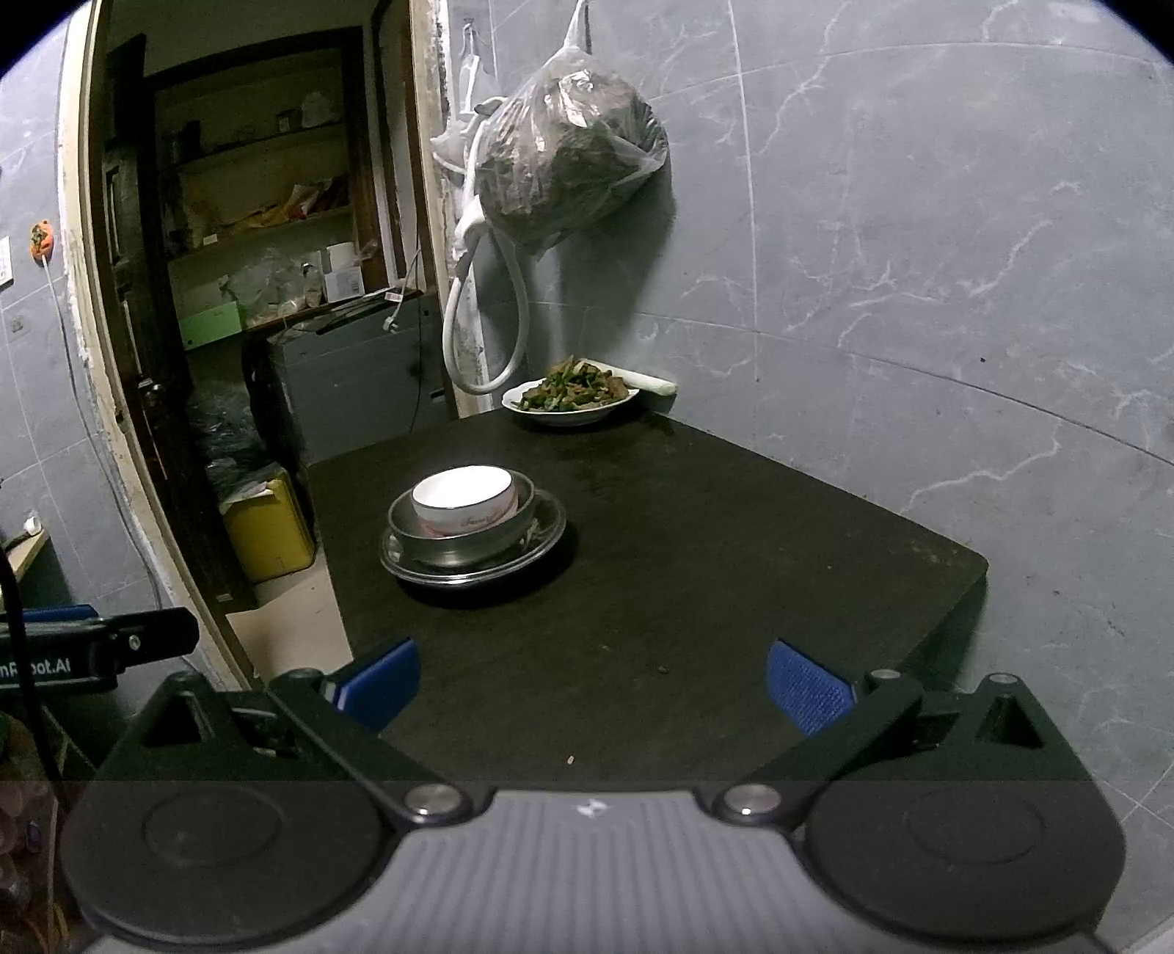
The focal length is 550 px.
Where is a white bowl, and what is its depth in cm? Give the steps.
Pixel: (462, 498)
Edges: (415, 511), (514, 487)
Span in pixels = √((514 - 415)² + (511 - 487)²) = 102 px
Physical span ≈ 8.2 cm
Distance from the camera = focal length × physical span / span in pixels = 550 × 8.2 / 102 = 44.2 cm
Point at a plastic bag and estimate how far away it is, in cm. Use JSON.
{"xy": [577, 140], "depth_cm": 53.5}
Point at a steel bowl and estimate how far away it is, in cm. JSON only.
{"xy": [470, 548], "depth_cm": 41.1}
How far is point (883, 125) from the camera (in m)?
0.341
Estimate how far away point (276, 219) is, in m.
1.639
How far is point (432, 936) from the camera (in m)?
0.033
